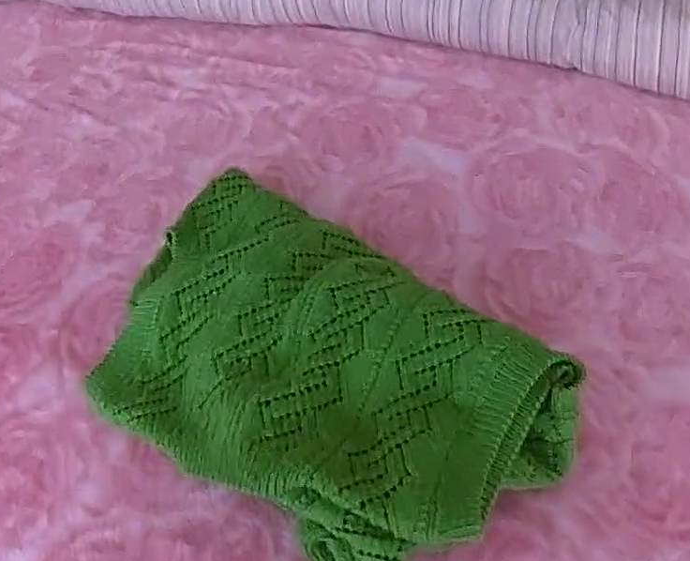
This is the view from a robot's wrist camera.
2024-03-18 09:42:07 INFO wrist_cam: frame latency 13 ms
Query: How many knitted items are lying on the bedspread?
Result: One
Query: how far the green knitted sweater at pixel (338, 398) from the rolled lilac striped quilt at pixel (554, 4)
I need it in mm.
Result: 565 millimeters
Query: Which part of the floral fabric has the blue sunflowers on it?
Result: None; its flowers are pink roses
Query: What's the depth to the green knitted sweater at pixel (338, 398), in mm?
Result: 459 millimeters
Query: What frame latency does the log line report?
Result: 13 ms
Query: depth of the rolled lilac striped quilt at pixel (554, 4) relative to the surface at (628, 263), how much more
I need it in mm.
Result: 159 millimeters
Query: What's the z-distance of the surface at (93, 321) from the camera, in mm?
Result: 605 millimeters
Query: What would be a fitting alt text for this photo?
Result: Crumpled green knitwear on pink rose-patterned fabric
